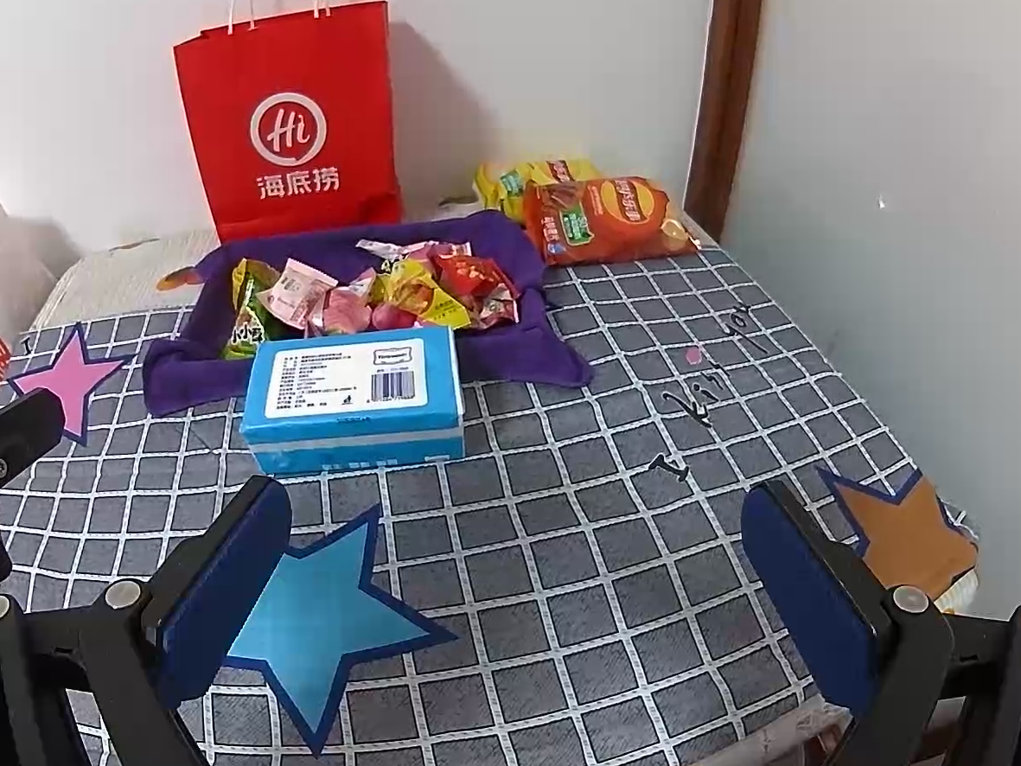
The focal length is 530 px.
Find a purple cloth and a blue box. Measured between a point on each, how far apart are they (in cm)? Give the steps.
Purple cloth: pixel (182, 370), depth: about 38.4 cm
Blue box: pixel (350, 402), depth: about 34.2 cm
Gap across the image: about 17.1 cm
Depth gap = 38.4 - 34.2 = 4.2 cm
Straight-line distance = sqrt(gap across the image^2 + depth gap^2) = sqrt(17.1^2 + 4.2^2) = 17.6 cm
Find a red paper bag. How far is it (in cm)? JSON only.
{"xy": [288, 98], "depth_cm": 47.1}
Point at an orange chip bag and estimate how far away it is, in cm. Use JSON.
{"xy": [604, 218], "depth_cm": 57.0}
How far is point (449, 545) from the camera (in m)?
0.321
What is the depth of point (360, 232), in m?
0.562
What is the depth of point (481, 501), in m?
0.354
